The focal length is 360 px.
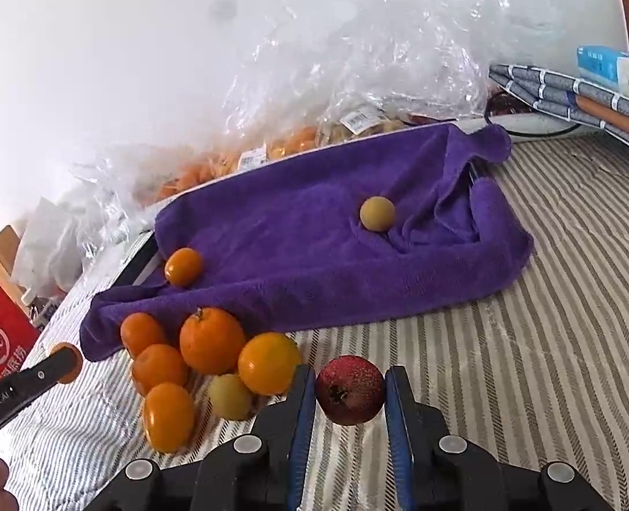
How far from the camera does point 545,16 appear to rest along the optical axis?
35.6cm

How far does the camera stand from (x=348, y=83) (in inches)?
16.69

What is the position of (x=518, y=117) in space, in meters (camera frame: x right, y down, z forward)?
(0.207, -0.149, 0.308)

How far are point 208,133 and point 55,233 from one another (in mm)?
363

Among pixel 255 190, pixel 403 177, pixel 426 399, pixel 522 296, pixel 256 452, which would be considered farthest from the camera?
pixel 255 190

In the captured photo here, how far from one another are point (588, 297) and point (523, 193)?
0.123m

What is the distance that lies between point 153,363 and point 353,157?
0.874 feet

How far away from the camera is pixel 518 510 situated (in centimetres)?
5.5

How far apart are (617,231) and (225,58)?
1.784ft

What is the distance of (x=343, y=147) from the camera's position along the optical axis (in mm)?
360

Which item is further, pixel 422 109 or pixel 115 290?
pixel 422 109

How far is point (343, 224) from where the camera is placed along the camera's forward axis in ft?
0.947

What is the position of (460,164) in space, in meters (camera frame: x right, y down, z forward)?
(0.109, -0.071, 0.249)

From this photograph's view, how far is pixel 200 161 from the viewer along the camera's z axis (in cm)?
55.2

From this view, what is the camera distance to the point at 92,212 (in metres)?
0.459

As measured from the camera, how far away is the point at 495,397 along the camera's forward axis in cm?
13.7

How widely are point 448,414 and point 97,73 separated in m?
0.730

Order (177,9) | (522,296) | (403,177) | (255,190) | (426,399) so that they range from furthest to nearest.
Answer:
1. (177,9)
2. (255,190)
3. (403,177)
4. (522,296)
5. (426,399)

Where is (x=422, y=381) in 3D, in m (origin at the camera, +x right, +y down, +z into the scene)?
(0.052, 0.060, 0.160)

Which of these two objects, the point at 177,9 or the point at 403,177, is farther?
the point at 177,9

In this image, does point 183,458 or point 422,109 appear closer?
point 183,458

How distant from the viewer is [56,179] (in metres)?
0.664

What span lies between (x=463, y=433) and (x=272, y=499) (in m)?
0.102
